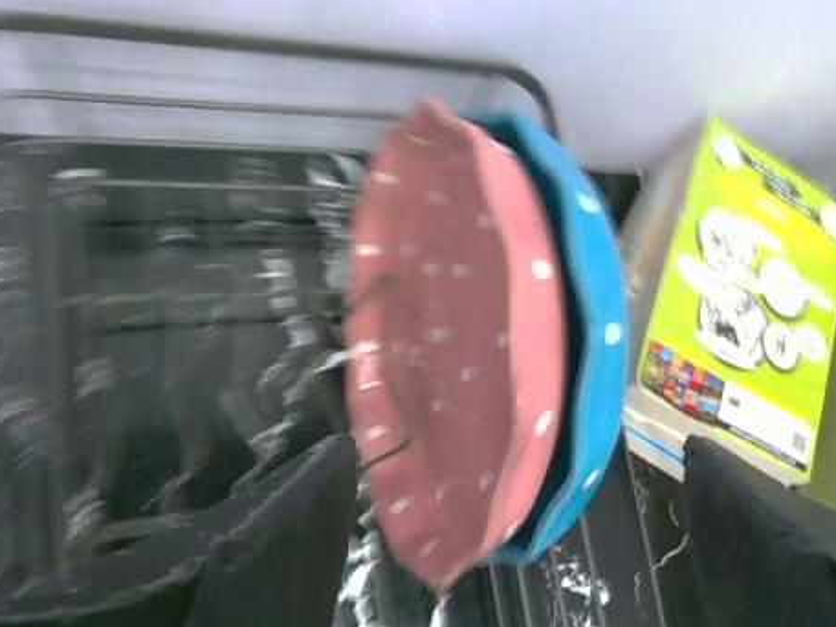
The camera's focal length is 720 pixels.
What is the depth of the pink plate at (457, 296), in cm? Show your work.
Physical size ≈ 17.2 cm
Edges: (456, 118), (456, 580)
Size in pixels = 580 − 118 = 462 px
Distance from the camera = focal length × physical size ÷ size in pixels = 720 × 17.2 ÷ 462 = 26.8 cm
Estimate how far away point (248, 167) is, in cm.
40.8
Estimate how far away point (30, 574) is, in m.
0.319
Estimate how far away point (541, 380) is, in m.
0.233
